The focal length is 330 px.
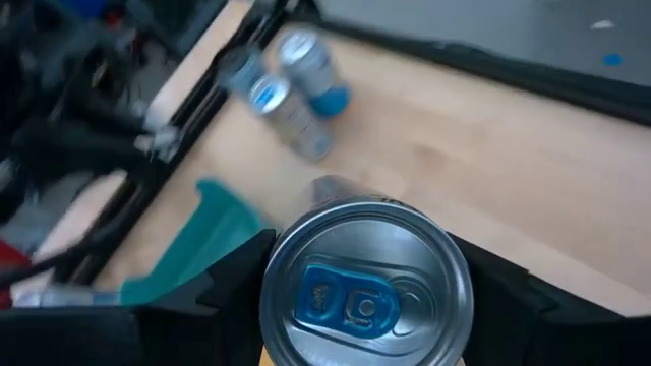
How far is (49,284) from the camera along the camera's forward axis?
576 mm

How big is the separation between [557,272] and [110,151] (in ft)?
1.389

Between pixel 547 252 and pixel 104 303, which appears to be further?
pixel 104 303

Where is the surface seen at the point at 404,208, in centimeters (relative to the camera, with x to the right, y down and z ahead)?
(1.9, 0.6, 8.0)

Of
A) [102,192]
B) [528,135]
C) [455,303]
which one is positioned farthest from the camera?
[102,192]

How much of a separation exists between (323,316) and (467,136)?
14.90 inches

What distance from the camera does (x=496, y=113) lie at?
0.398 m

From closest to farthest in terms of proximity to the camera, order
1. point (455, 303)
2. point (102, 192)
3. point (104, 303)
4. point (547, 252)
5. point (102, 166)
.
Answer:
point (455, 303)
point (102, 166)
point (547, 252)
point (104, 303)
point (102, 192)

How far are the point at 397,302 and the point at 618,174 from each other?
37.5 cm

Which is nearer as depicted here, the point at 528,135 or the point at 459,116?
the point at 528,135

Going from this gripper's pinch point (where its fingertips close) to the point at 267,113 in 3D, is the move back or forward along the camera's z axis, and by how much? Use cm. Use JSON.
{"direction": "forward", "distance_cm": 25.9}

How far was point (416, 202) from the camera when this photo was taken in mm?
397

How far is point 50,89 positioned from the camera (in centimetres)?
27.5

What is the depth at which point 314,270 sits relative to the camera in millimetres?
78

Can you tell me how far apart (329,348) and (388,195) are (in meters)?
0.347

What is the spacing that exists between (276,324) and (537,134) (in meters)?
0.397

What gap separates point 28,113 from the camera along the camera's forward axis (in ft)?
0.860

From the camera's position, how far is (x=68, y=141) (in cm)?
25.8

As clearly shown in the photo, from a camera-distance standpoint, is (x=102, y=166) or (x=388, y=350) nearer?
(x=388, y=350)

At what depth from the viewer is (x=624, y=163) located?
0.329 meters

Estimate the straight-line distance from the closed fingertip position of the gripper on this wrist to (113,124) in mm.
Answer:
286

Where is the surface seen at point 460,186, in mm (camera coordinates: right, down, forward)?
(157, 2, 384)

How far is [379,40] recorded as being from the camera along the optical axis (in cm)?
49.2

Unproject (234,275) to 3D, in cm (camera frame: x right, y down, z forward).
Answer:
(-2.0, 2.0, 7.2)

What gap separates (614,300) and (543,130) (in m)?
0.182

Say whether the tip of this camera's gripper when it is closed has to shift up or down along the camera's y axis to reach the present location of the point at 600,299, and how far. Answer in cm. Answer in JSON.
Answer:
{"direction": "down", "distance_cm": 8.6}

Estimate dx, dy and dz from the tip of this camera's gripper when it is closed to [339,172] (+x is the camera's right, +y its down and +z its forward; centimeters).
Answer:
(0.8, -3.6, 34.5)
